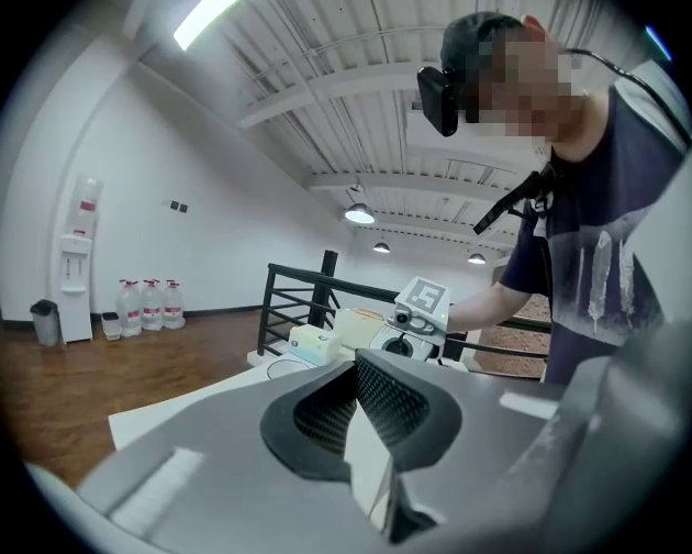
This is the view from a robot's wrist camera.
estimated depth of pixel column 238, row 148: 1711 millimeters.
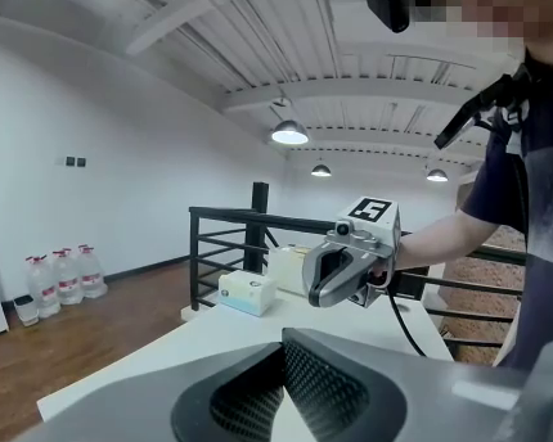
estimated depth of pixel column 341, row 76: 2143 millimeters.
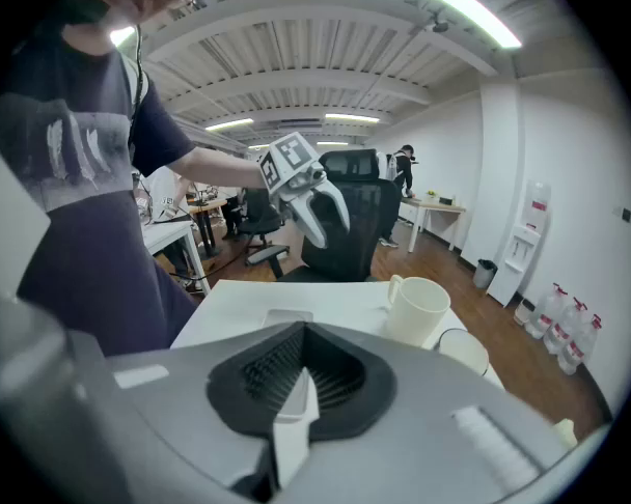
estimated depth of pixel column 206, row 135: 3307 millimeters.
